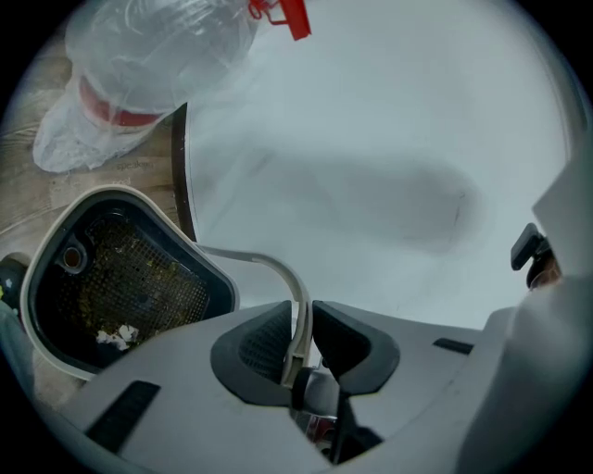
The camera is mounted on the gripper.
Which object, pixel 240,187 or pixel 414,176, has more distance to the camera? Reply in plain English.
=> Looks like pixel 240,187.
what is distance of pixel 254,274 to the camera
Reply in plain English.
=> Somewhere near 44.4 cm.
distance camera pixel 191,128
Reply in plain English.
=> 30.3 cm or so.
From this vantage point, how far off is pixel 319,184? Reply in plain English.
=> 31.2 cm, roughly.
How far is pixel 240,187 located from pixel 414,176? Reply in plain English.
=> Looks like 43.9 cm.
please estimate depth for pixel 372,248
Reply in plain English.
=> About 33.7 cm.
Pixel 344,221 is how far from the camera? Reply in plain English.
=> 33.0 cm from the camera.
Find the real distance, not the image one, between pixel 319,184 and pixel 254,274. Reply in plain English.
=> That's roughly 34.2 cm.
